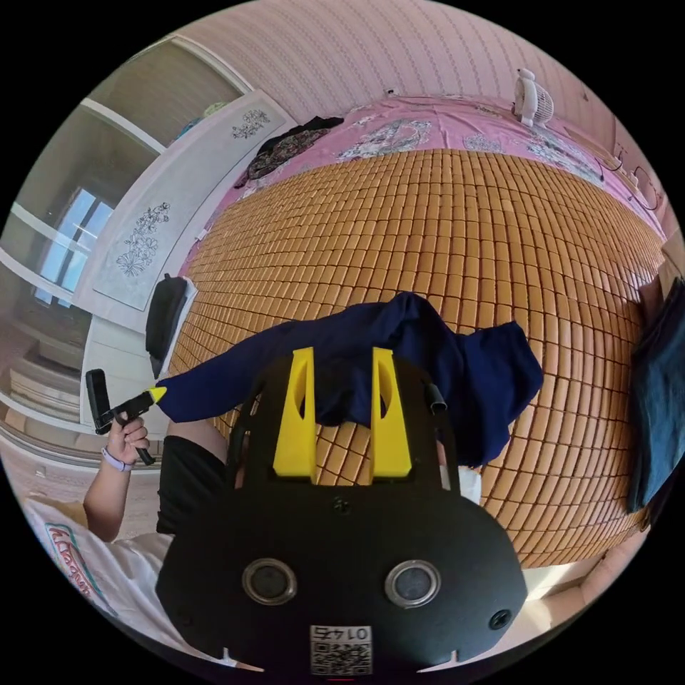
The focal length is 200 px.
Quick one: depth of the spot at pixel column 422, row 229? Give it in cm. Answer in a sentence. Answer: The spot at pixel column 422, row 229 is at a depth of 26 cm.
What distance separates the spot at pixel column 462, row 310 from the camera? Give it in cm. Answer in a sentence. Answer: The camera is separated from the spot at pixel column 462, row 310 by 21 cm.
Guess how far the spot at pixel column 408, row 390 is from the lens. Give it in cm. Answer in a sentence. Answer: Measured from the camera, the spot at pixel column 408, row 390 is 9 cm away.
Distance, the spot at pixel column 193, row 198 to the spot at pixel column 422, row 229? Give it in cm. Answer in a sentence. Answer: The estimated distance from the spot at pixel column 422, row 229 to the spot at pixel column 193, row 198 is 109 cm.
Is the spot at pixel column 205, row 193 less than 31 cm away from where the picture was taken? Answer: no
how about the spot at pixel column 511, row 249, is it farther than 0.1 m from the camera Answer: yes
